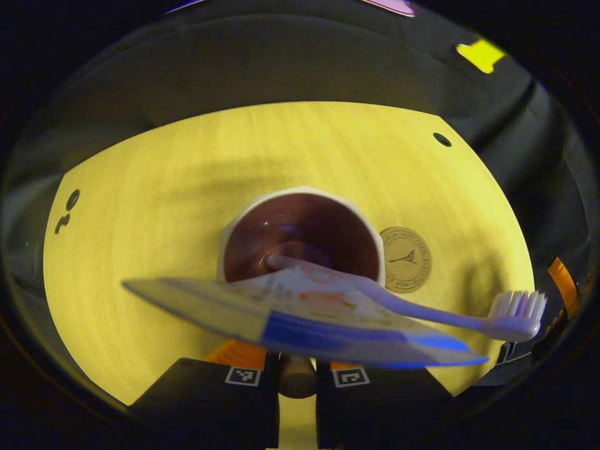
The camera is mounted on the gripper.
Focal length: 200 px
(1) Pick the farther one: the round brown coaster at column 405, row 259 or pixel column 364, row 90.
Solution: pixel column 364, row 90
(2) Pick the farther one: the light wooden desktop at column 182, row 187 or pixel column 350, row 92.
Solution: pixel column 350, row 92
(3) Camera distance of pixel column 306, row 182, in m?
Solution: 0.255 meters
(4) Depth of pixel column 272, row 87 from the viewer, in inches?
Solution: 10.3 inches
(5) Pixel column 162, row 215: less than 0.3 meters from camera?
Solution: yes
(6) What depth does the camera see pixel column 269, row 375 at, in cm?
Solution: 6.0 centimeters
